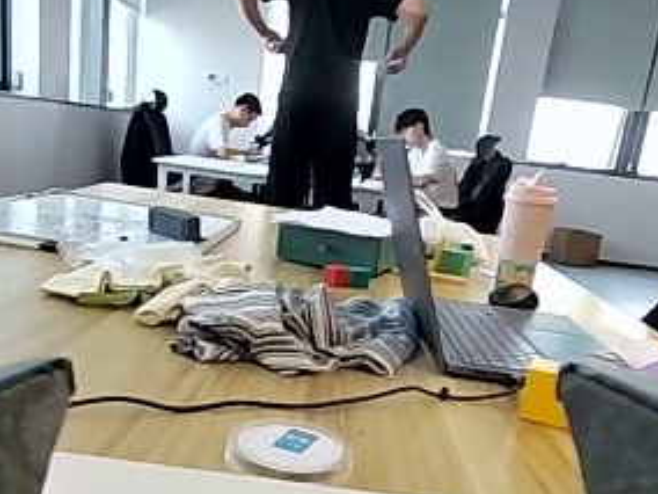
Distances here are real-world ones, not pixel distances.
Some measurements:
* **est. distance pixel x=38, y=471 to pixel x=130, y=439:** 41.6 cm
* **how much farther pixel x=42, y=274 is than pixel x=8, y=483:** 78.6 cm
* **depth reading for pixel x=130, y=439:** 47.4 cm
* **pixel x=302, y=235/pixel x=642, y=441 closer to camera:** pixel x=642, y=441
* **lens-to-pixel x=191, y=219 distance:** 121.2 cm
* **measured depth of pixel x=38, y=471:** 8.4 cm
